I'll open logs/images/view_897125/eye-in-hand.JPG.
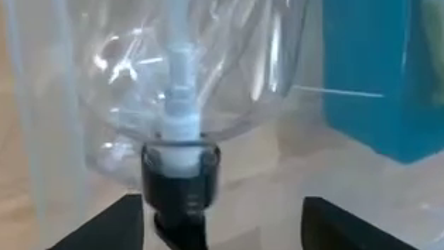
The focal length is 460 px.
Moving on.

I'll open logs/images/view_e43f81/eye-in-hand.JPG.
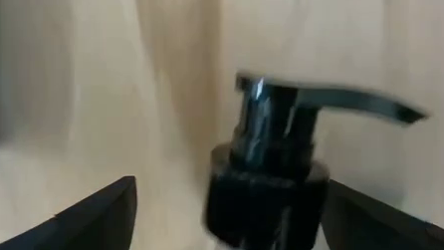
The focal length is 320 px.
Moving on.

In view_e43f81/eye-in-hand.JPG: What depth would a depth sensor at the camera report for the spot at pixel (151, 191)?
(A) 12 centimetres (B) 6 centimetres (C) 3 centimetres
(A)
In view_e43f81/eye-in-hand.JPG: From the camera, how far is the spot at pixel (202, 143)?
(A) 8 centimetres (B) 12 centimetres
(B)
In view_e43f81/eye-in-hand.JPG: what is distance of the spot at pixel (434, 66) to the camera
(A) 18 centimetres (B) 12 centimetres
(B)
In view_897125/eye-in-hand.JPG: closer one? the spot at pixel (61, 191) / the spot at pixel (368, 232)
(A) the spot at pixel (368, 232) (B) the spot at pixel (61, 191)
(A)
